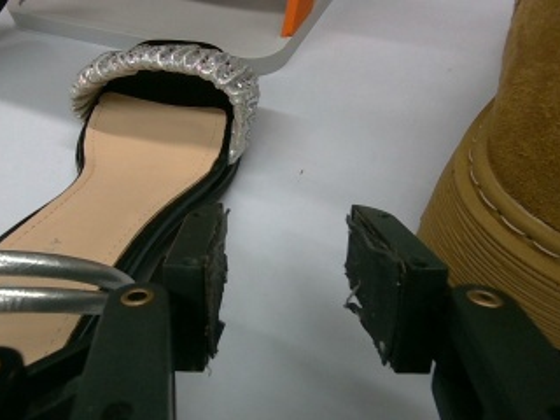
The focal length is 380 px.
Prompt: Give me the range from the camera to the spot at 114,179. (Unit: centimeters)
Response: 15.3

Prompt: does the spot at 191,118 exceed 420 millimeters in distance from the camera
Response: No

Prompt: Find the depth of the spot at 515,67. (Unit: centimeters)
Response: 11.0

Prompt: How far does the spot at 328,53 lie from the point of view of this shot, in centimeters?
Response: 24.9

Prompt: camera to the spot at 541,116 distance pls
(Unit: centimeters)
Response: 9.7

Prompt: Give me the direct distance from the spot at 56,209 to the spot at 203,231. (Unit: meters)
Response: 0.077

